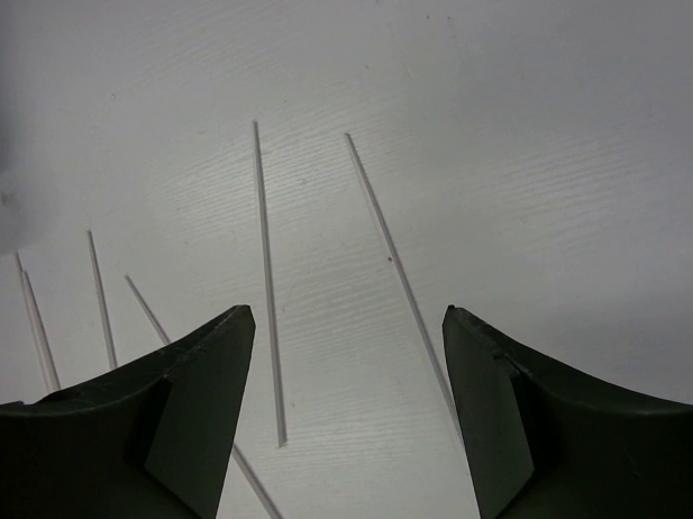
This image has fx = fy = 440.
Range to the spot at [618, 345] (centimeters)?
~25.1cm.
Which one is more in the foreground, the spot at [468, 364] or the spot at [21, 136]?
The spot at [468, 364].
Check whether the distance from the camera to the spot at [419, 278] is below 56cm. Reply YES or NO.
YES.
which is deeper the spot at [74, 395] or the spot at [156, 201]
The spot at [156, 201].
